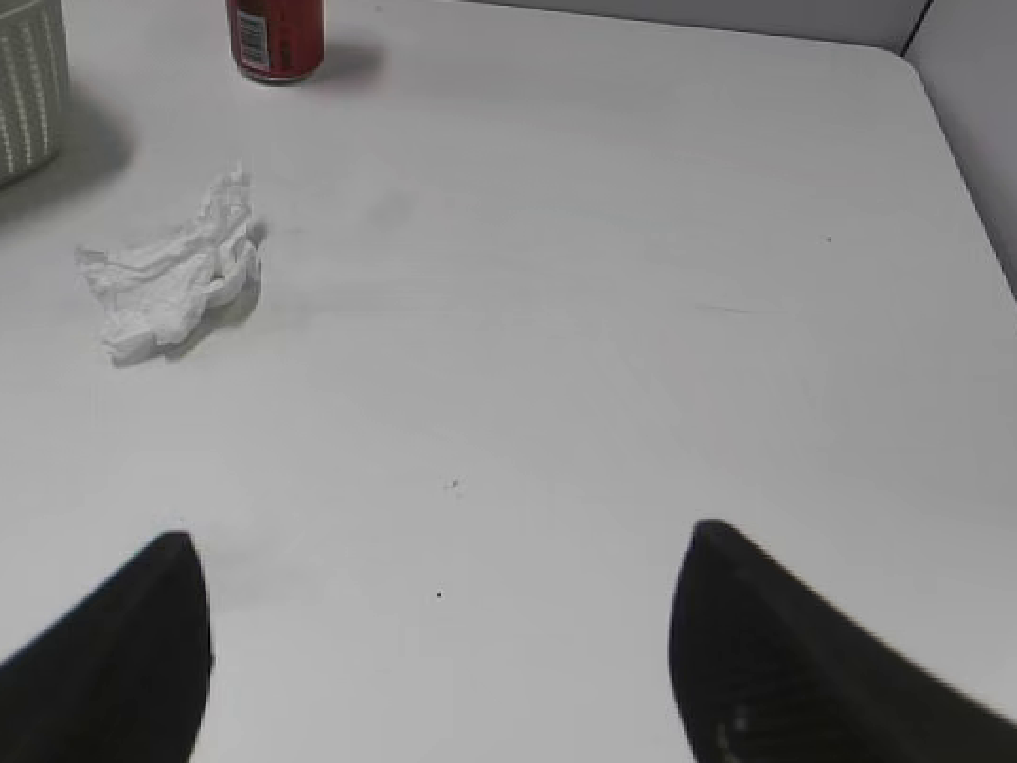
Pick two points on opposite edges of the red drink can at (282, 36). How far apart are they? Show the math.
Actual span ≈ 5.4 cm
Edge pixels: (231, 36), (322, 36)
Span in the image = 322 − 231 = 91 px
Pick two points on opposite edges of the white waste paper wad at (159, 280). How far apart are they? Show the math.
Actual span ≈ 7.9 cm
Edge pixels: (104, 309), (251, 234)
Span in the image = √((251 − 104)² + (309 − 234)²) = 165 px
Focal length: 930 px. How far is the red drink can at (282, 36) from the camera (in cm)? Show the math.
Depth = focal length × actual span / span in the image = 930 × 5.4 / 91 = 55.2 cm
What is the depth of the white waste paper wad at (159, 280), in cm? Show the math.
Depth = focal length × actual span / span in the image = 930 × 7.9 / 165 = 44.5 cm
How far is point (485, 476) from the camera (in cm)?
39.6
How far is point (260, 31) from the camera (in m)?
0.547
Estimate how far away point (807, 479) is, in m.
0.407
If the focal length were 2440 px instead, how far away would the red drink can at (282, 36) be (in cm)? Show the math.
Depth = focal length × actual span / span in the image = 2440 × 5.4 / 91 = 144.8 cm
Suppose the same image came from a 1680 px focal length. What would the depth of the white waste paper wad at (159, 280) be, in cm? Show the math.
Depth = focal length × actual span / span in the image = 1680 × 7.9 / 165 = 80.4 cm
